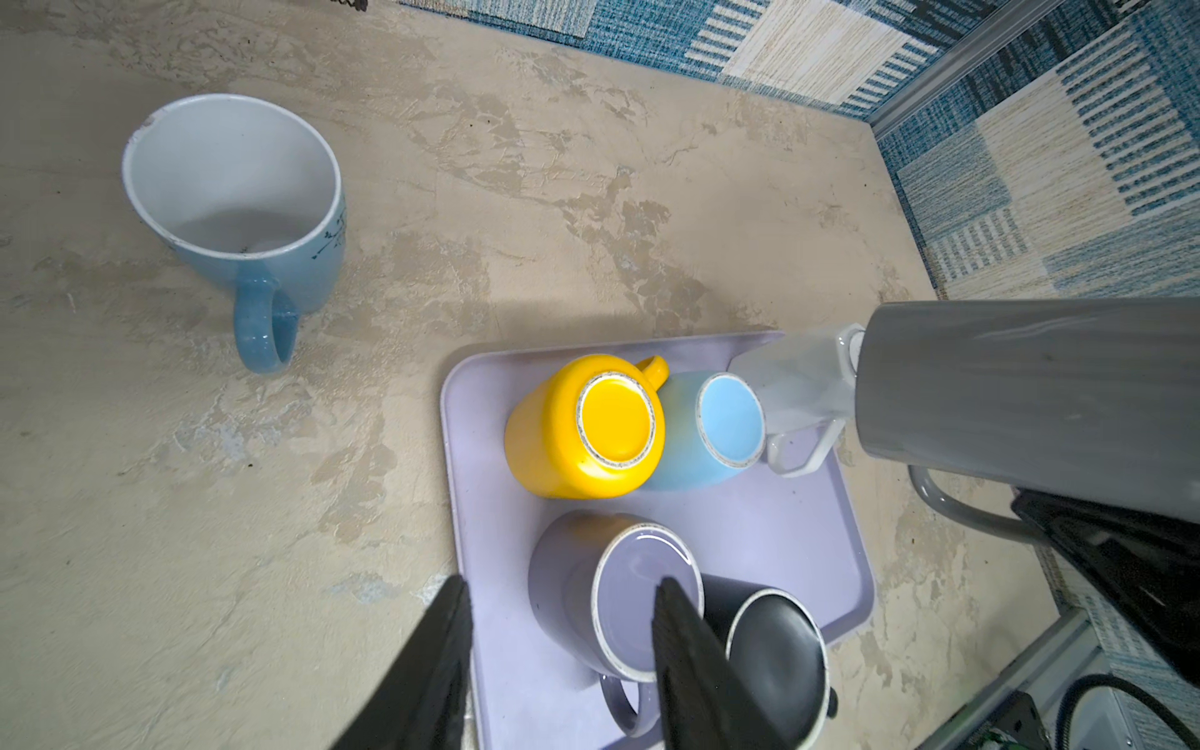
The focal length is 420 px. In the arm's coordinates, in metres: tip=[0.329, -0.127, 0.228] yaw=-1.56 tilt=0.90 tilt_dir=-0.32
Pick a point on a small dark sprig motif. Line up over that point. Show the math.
Small dark sprig motif: pixel (329, 236)
Spot straight below the gripper: (449, 559)
Gap right in the image ≈ -0.086 m
Gap up in the image ≈ 0.147 m
Image right, in the arm's axes = (cos(yaw), sin(yaw)) = (cos(-1.56), sin(-1.56)) = (0.011, -1.000)
Image up, in the arm's axes = (-sin(yaw), cos(yaw)) = (1.000, 0.011)
Move = gap right × image right + gap up × image up = -0.086 × (0.011, -1.000) + 0.147 × (1.000, 0.011) = (0.146, 0.088) m
New position = tip + move = (0.329, -0.127) + (0.146, 0.088) = (0.475, -0.039) m
Length of the move = √(0.146² + 0.088²) = 0.170 m
Lined up already (within 0.02 m)? 0.170 ≥ 0.02, so no
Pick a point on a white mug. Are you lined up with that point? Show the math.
White mug: pixel (799, 389)
Spot straight below the gripper: (449, 559)
Gap right in the image ≈ 0.248 m
Gap up in the image ≈ 0.114 m
Image right, in the arm's axes = (cos(yaw), sin(yaw)) = (cos(-1.56), sin(-1.56)) = (0.011, -1.000)
Image up, in the arm's axes = (-sin(yaw), cos(yaw)) = (1.000, 0.011)
Move = gap right × image right + gap up × image up = 0.248 × (0.011, -1.000) + 0.114 × (1.000, 0.011) = (0.117, -0.247) m
New position = tip + move = (0.329, -0.127) + (0.117, -0.247) = (0.446, -0.374) m
Length of the move = √(0.117² + (-0.247)²) = 0.273 m
Lined up (within 0.02 m)? 0.273 ≥ 0.02, so no
